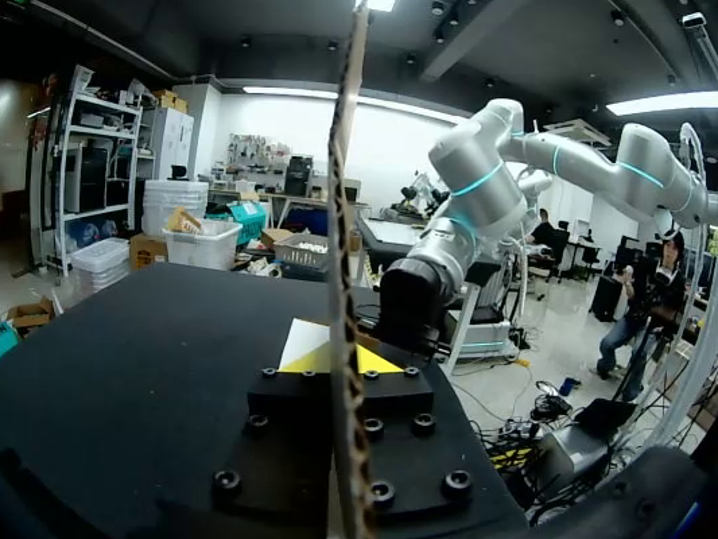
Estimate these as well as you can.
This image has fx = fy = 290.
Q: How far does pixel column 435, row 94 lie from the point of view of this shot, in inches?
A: It's 159.9 in away.
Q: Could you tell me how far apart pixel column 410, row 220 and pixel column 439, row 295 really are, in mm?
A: Around 3770 mm, point to point.
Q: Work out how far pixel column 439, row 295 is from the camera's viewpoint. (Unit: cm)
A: Close to 34.5 cm.
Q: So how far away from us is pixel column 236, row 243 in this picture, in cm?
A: It's roughly 151.6 cm from the lens.
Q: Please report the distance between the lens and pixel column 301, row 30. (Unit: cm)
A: The depth is 305.5 cm.
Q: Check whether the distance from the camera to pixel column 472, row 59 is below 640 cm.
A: Yes.
